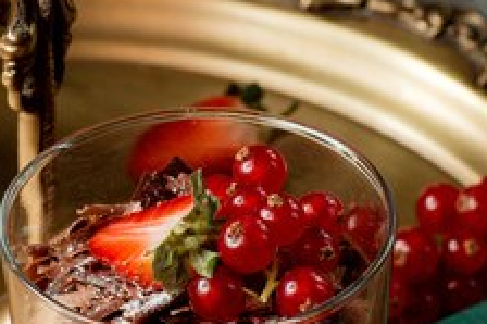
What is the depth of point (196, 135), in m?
0.71
